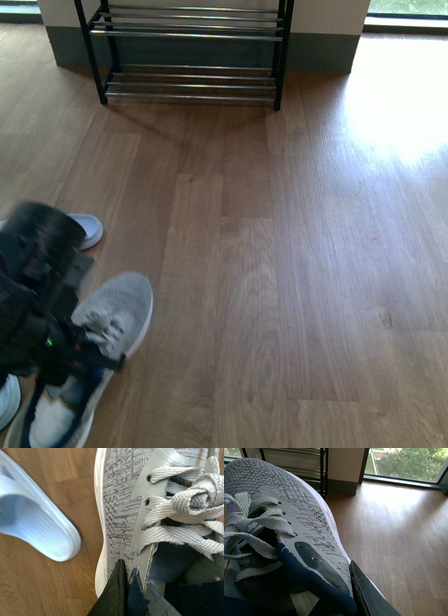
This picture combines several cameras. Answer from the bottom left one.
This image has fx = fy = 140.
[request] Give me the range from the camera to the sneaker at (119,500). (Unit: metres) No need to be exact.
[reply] Depth: 0.10 metres.
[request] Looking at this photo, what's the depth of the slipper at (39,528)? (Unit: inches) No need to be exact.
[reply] Roughly 10 inches.
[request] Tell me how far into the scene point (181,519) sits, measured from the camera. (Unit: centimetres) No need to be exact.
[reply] I'd say 7 centimetres.
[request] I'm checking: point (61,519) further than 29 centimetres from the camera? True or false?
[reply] false
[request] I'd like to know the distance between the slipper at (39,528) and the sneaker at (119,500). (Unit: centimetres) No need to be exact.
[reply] Approximately 20 centimetres.
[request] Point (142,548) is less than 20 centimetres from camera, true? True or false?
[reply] true
